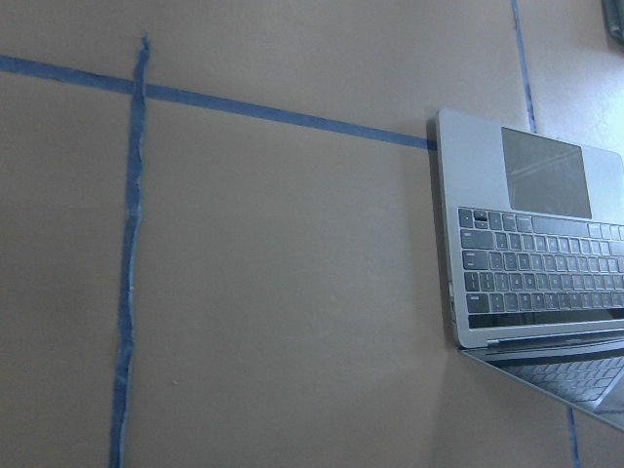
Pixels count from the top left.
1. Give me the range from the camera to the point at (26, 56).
0.264 metres.
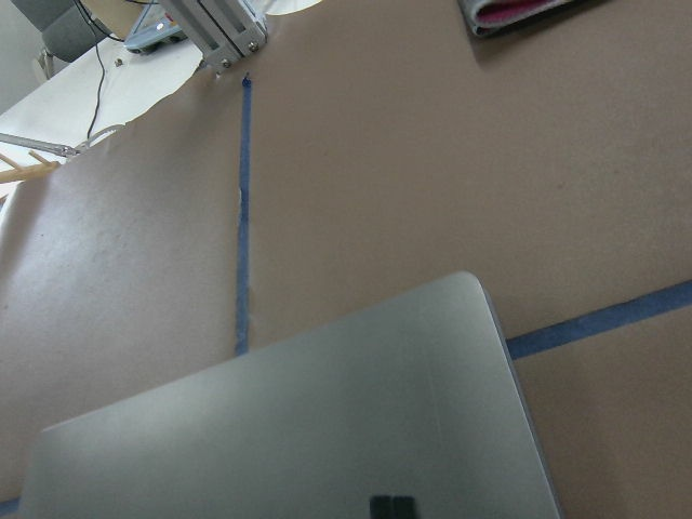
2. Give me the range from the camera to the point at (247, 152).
0.420 metres.
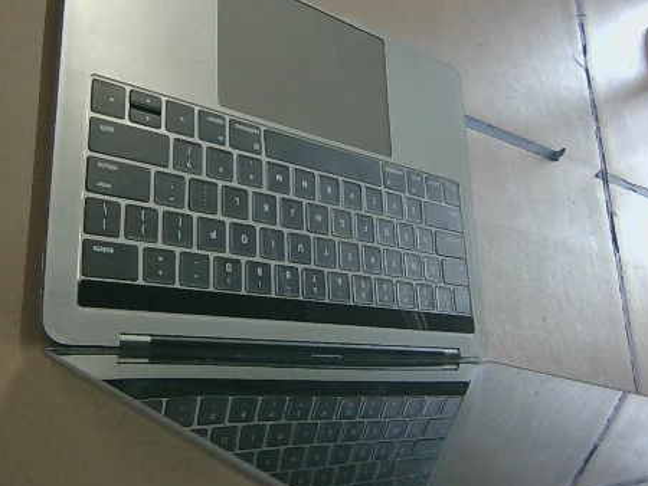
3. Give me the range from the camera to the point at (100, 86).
0.302 metres.
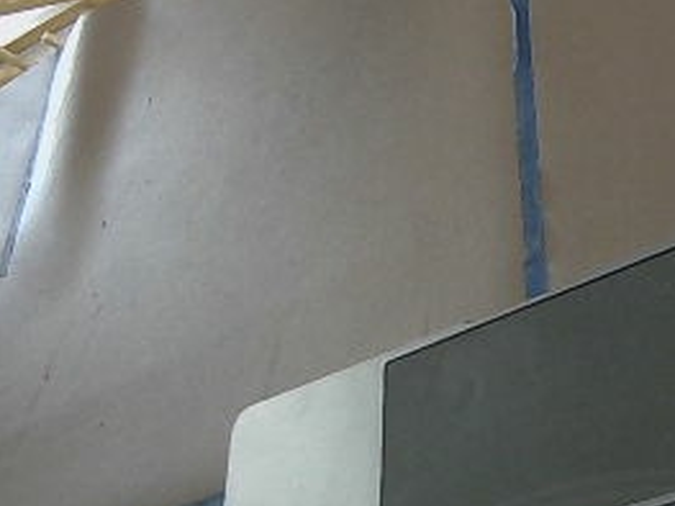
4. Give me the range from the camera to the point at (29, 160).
0.826 metres.
